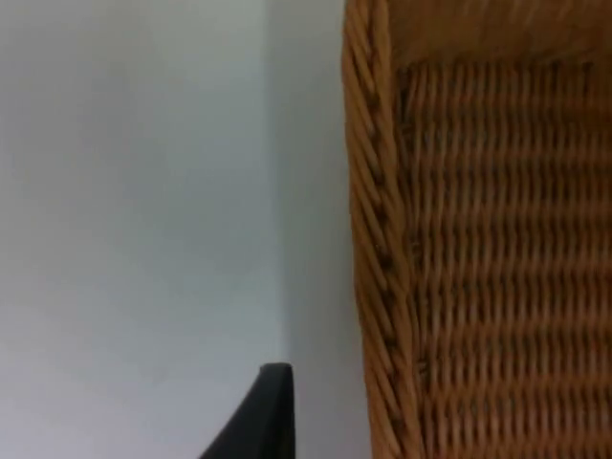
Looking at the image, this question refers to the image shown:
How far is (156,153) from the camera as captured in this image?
0.246 m

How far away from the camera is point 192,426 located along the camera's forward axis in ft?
0.755

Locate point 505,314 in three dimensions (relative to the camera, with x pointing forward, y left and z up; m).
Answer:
(0.257, -0.085, -0.032)

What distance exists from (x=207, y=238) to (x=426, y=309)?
0.098 m

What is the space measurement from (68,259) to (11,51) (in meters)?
0.091

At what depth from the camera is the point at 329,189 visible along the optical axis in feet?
0.844

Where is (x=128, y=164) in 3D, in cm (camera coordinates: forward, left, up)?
(24.3, 7.5, 3.1)

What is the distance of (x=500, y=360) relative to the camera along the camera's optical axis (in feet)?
0.834

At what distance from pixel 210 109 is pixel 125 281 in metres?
0.081

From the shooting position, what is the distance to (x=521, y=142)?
0.876 feet

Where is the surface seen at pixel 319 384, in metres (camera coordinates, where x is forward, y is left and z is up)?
(0.242, -0.004, -0.060)

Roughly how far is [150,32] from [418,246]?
0.486 feet

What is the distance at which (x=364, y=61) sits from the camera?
8.22 inches

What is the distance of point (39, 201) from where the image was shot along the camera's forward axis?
0.234m

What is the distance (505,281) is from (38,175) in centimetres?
20.0

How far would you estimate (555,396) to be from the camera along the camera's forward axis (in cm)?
25.7

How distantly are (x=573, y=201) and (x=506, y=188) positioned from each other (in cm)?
3.3

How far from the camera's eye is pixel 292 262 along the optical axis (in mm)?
249
